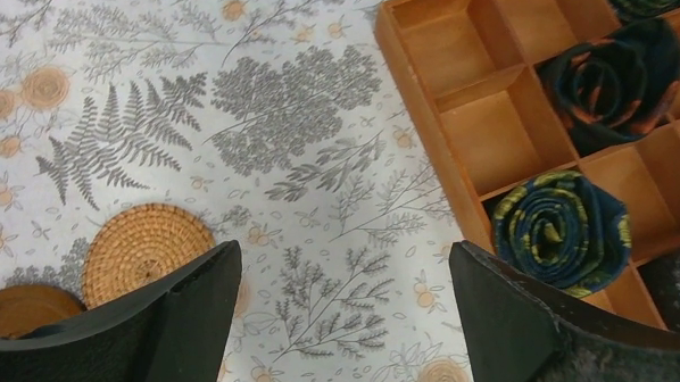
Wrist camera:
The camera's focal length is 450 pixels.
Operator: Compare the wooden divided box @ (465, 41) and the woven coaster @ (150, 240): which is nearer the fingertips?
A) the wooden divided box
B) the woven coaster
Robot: B) the woven coaster
